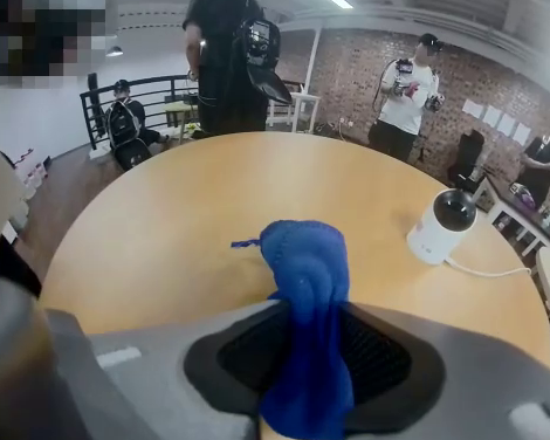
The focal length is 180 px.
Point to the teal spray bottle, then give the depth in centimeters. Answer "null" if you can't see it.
null
Find a round wooden table. Give the pixel, then the depth in centimeters. Answer "null" if you can't see it.
column 170, row 227, 24.9 centimetres
How far away from the viewer does point column 211, row 204 sit?
29.0 centimetres
What's the depth of point column 369, row 60 in this frame?
217.9 centimetres
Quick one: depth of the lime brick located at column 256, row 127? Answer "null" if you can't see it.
null
